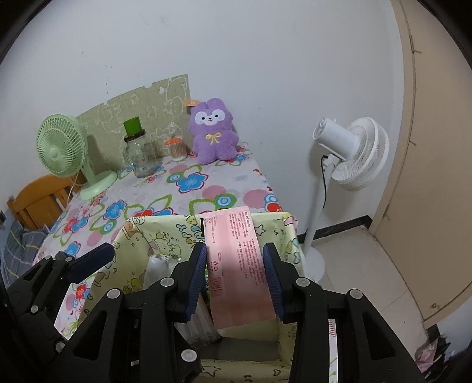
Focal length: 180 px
The purple plush bunny is approximately 12.7 centimeters in width.
In the comparison between the yellow cartoon-print fabric bin and the white standing fan, the closer to the camera is the yellow cartoon-print fabric bin.
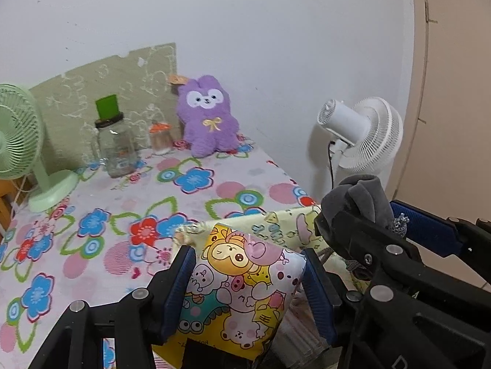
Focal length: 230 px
In the comparison between the purple plush bunny and the pale yellow fabric basket, the closer to the camera is the pale yellow fabric basket.
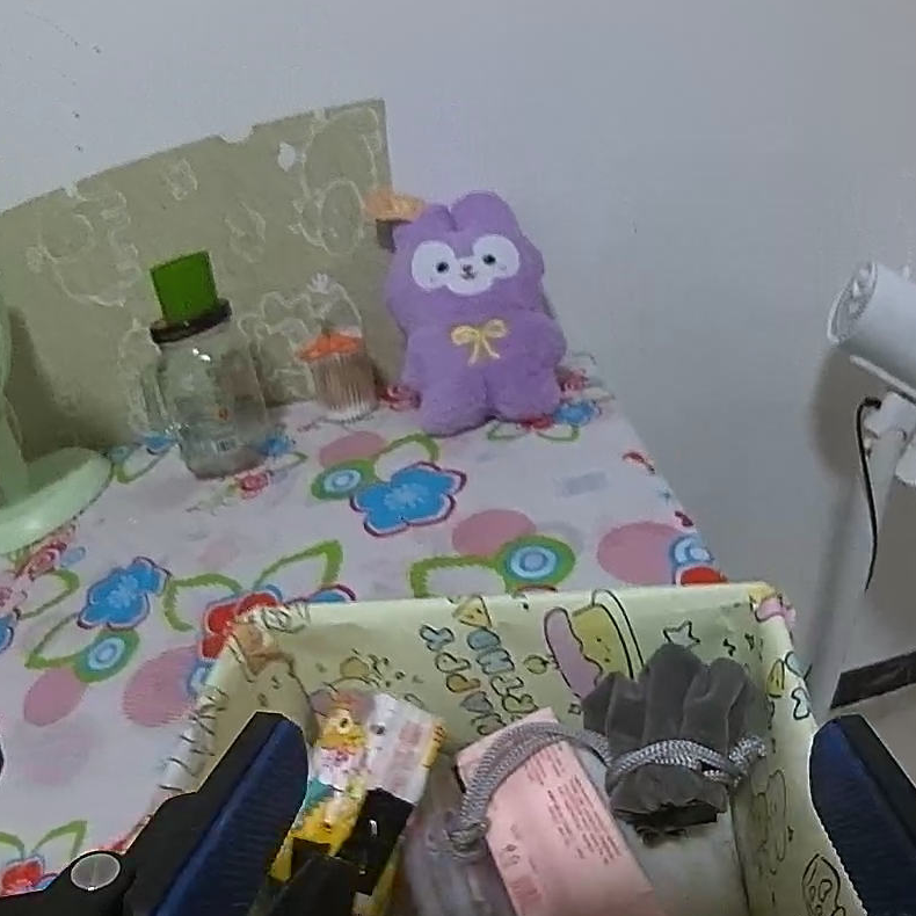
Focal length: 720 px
In the comparison between the pink card and the purple plush bunny, the closer to the camera is the pink card.
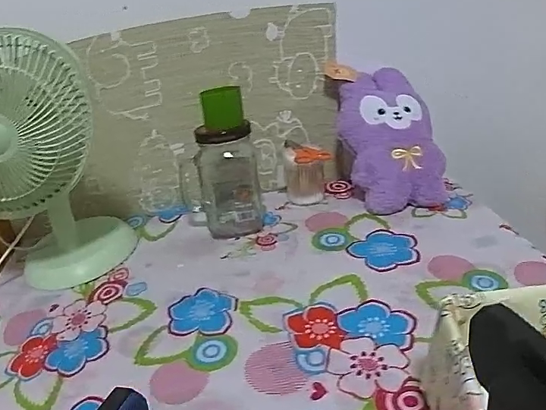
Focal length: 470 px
In the comparison between the small orange-lidded jar and the green desk fan, the closer to the camera is the green desk fan.
